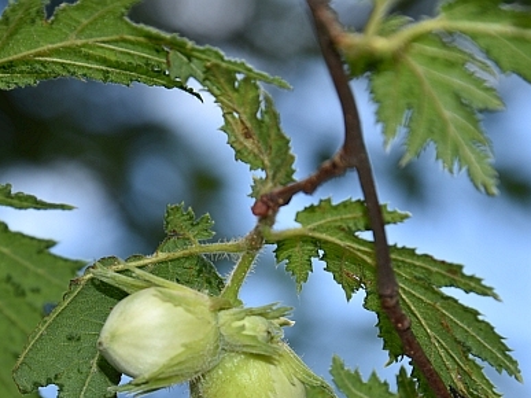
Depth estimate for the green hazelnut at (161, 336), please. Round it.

23 cm

